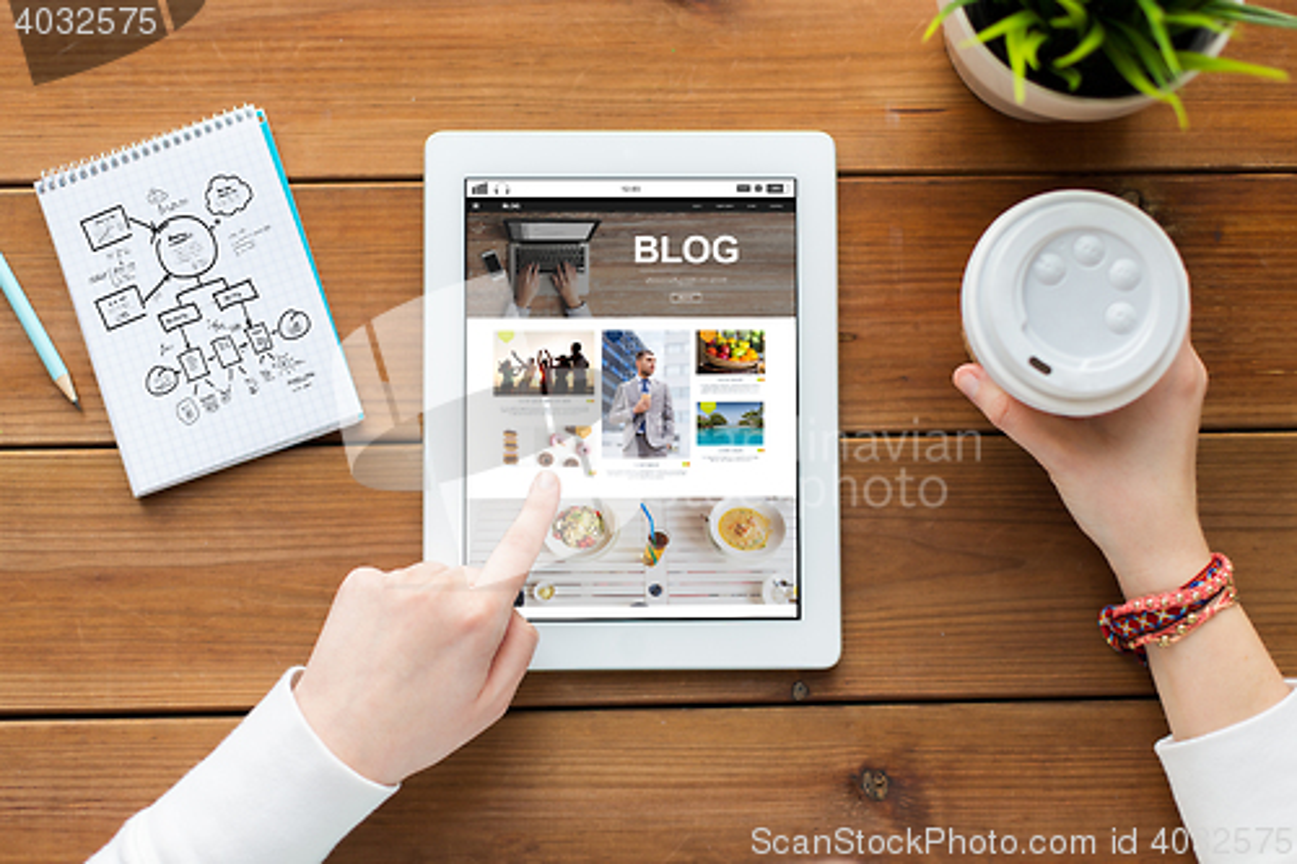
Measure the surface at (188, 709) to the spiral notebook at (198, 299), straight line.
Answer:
~0.188m.
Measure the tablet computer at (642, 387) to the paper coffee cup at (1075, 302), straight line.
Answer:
~0.180m.
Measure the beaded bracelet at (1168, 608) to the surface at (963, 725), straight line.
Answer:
~0.103m.
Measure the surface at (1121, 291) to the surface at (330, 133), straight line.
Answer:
~0.350m.
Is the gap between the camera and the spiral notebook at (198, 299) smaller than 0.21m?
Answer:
No.
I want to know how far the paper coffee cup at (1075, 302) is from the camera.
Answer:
~0.370m.
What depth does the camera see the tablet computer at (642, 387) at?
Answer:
~0.420m.
